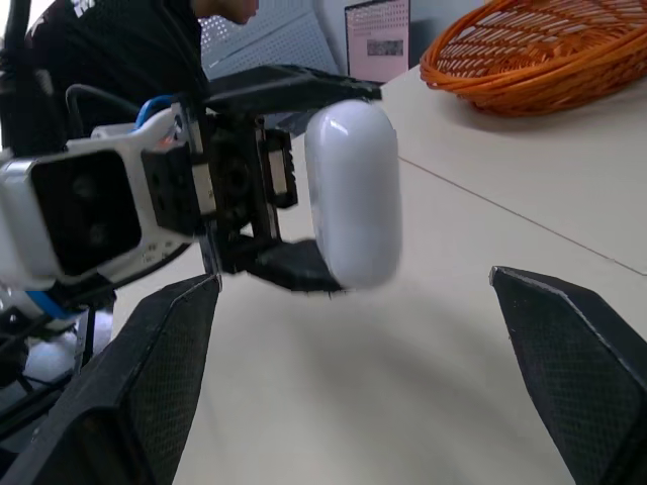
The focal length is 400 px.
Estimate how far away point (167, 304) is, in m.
0.074
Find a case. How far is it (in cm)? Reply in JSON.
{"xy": [354, 193], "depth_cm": 9.3}
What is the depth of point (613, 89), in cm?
37.0
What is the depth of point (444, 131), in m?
0.454
